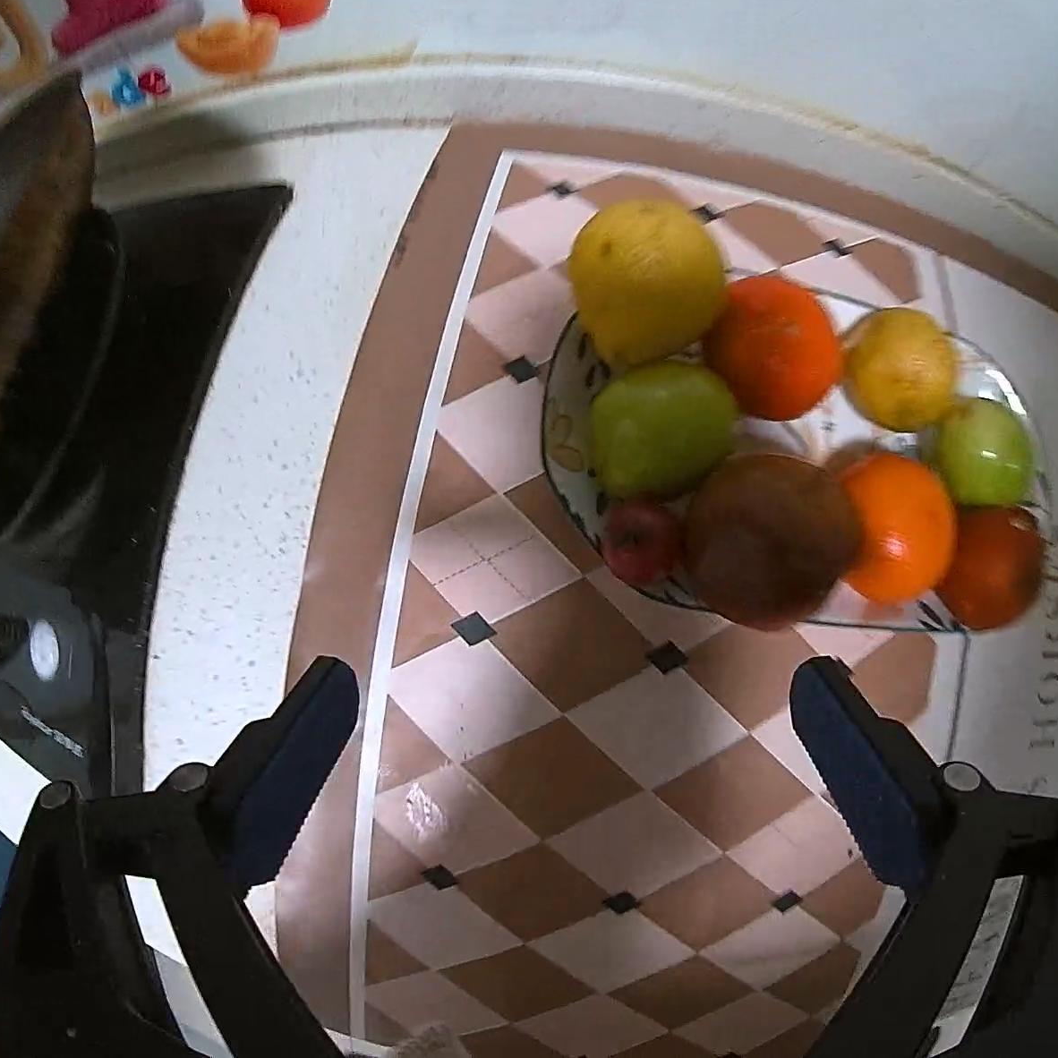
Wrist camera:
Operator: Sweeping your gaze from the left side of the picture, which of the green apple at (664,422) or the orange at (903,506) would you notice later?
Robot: The orange.
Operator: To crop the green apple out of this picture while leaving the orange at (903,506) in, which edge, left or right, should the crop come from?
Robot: Left.
